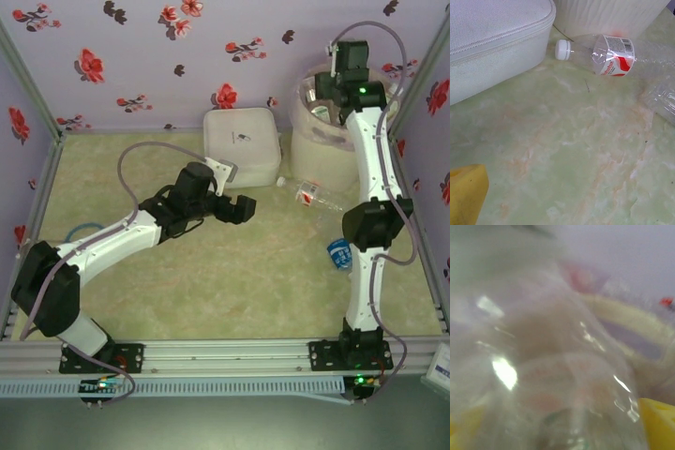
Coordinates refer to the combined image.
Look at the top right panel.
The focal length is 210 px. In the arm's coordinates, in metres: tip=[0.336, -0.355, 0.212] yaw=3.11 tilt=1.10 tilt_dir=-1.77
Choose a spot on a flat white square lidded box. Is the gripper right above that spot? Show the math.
Flat white square lidded box: at (471, 29)
Spot straight below the gripper: (538, 201)
Offset right in the image ≈ -0.108 m
Offset up in the image ≈ 0.155 m
Image right, in the arm's axes = (cos(yaw), sin(yaw)) = (cos(3.11), sin(3.11)) = (-1.000, 0.032)
Image up, in the arm's axes = (-sin(yaw), cos(yaw)) = (-0.032, -1.000)
Move = offset right × image right + offset up × image up = -0.108 × (-1.000, 0.032) + 0.155 × (-0.032, -1.000) = (0.103, -0.158) m
New position = tip + move = (0.336, -0.355) + (0.103, -0.158) = (0.439, -0.513) m
Distance to move = √(0.103² + (-0.158)²) = 0.189 m
Lined up (within 0.02 m)? 0.189 ≥ 0.02, so no
